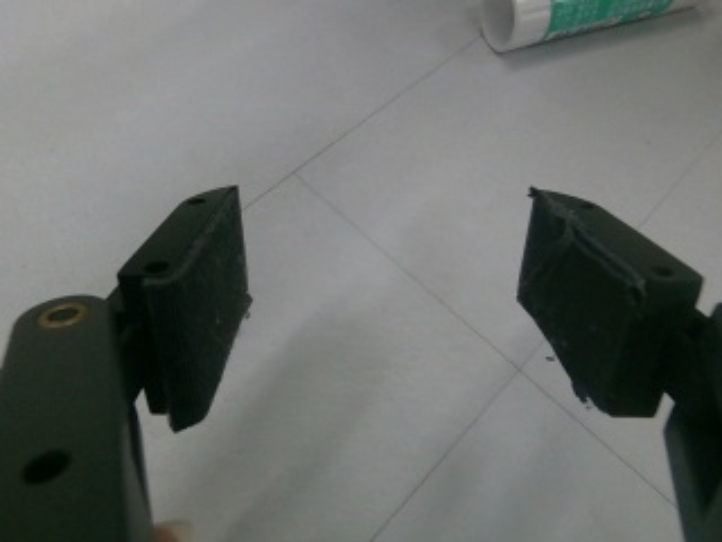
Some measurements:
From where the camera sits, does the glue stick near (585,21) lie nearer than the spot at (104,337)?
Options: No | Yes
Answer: No
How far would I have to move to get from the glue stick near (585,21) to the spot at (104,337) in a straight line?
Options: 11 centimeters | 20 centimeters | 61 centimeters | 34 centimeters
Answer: 20 centimeters
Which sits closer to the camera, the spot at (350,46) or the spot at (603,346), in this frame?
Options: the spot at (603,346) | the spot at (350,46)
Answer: the spot at (603,346)
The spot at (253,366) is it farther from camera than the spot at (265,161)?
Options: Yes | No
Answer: No
